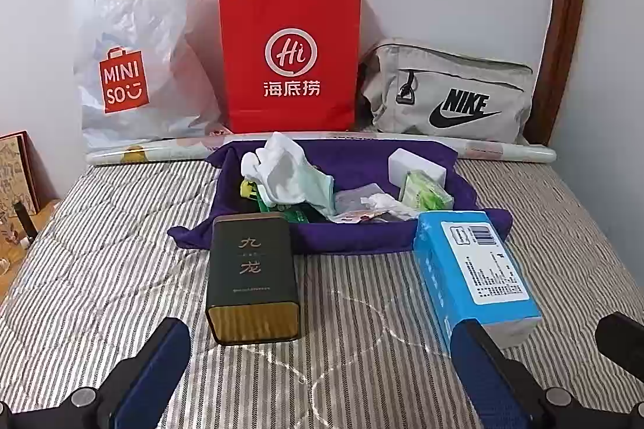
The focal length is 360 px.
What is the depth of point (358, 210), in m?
0.454
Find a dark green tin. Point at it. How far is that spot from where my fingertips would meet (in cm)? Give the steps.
Where the fingertips would meet: pixel (320, 318), depth: about 13.1 cm
Dark green tin: pixel (251, 275), depth: about 30.7 cm
Forward = object depth - fingertip depth = 30.7 - 13.1 = 17.6 cm
Right of the fingertips: about -6.0 cm
Down from the fingertips: about 0.9 cm
Total distance = sqrt(forward^2 + right^2 + down^2) = sqrt(17.6^2 + (-6.0)^2 + 0.9^2) = 18.6 cm
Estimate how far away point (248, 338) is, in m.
0.318
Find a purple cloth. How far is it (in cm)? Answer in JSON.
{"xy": [356, 169], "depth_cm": 55.4}
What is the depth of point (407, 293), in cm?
38.1
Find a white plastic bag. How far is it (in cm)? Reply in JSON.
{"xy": [133, 65], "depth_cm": 46.2}
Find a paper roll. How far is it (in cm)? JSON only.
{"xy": [502, 152], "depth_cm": 60.4}
